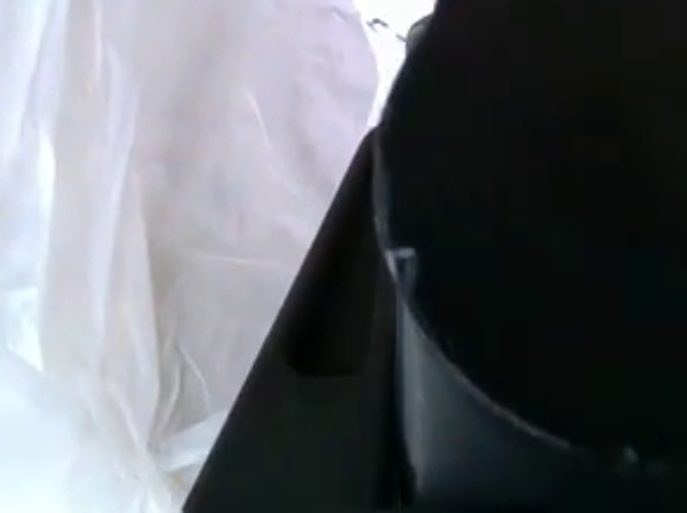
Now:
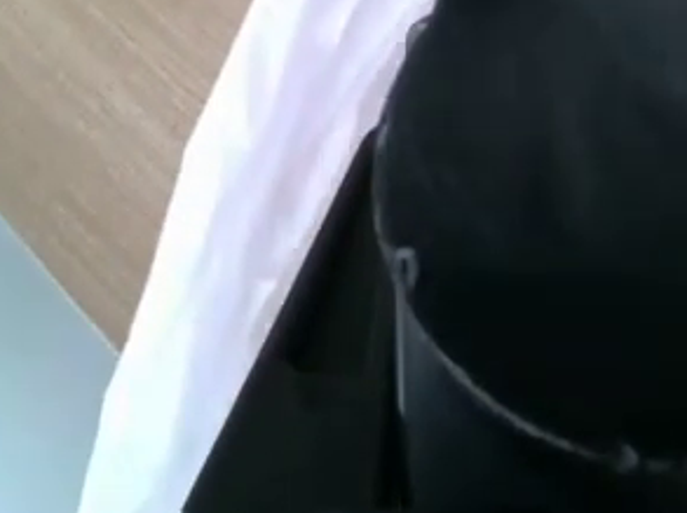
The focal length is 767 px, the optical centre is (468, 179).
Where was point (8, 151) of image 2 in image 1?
out of view
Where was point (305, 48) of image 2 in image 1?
out of view
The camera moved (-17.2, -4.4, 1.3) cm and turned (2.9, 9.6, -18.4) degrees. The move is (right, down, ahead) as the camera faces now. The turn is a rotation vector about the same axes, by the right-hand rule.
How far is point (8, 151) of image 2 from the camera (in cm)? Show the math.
Same point in image 1: out of view, so can't triangulate
Estimated depth ≈ 39.0 cm
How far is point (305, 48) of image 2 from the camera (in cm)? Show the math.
Same point in image 1: out of view, so can't triangulate
Estimated depth ≈ 22.7 cm
